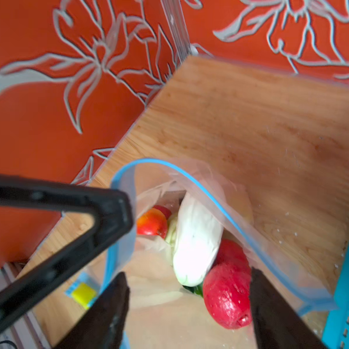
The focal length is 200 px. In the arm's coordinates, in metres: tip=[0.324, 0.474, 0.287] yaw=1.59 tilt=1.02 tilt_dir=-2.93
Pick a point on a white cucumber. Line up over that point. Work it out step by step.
White cucumber: pixel (196, 238)
Going straight down, the gripper lands at: (225, 284)
Offset right in the picture ≈ -0.025 m
Offset up in the picture ≈ 0.040 m
Picture right, in the arm's axes = (cos(yaw), sin(yaw)) = (cos(1.59), sin(1.59)) = (-0.019, 1.000)
Picture up, in the arm's axes = (-sin(yaw), cos(yaw)) = (-1.000, -0.019)
Move = offset right × picture right + offset up × picture up = -0.025 × (-0.019, 1.000) + 0.040 × (-1.000, -0.019) = (-0.040, -0.026) m
Goal = tip + move = (0.324, 0.474) + (-0.040, -0.026) = (0.284, 0.448) m
Distance to move = √((-0.040)² + (-0.026)²) = 0.048 m
Lined up to begin with (within 0.02 m)? 0.048 ≥ 0.02, so no
